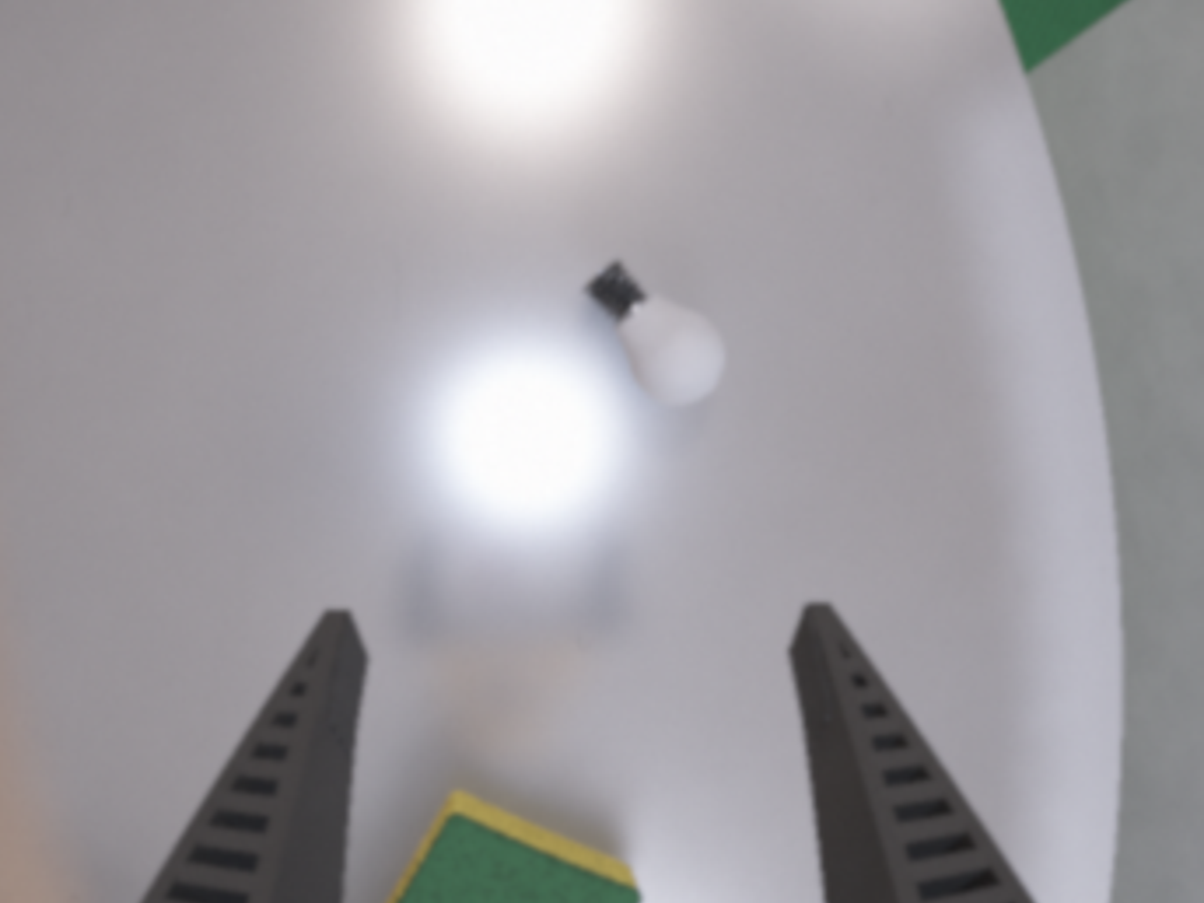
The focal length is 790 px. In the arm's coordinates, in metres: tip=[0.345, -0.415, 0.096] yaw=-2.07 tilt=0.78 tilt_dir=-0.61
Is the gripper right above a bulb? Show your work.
Bulb: pixel (659, 337)
Where the gripper would land if lowered vertically: (539, 561)
Error right in the picture ≈ 0.035 m
Error up in the picture ≈ 0.068 m
Picture right, in the arm's axes = (cos(yaw), sin(yaw)) = (cos(-2.07), sin(-2.07)) = (-0.479, -0.878)
Picture up, in the arm's axes = (-sin(yaw), cos(yaw)) = (0.878, -0.479)
Move = error right × picture right + error up × picture up = 0.035 × (-0.479, -0.878) + 0.068 × (0.878, -0.479) = (0.043, -0.063) m
New position = tip + move = (0.345, -0.415) + (0.043, -0.063) = (0.388, -0.478) m
Length of the move = √(0.043² + (-0.063)²) = 0.076 m
Lined up (within 0.02 m)? 0.076 ≥ 0.02, so no
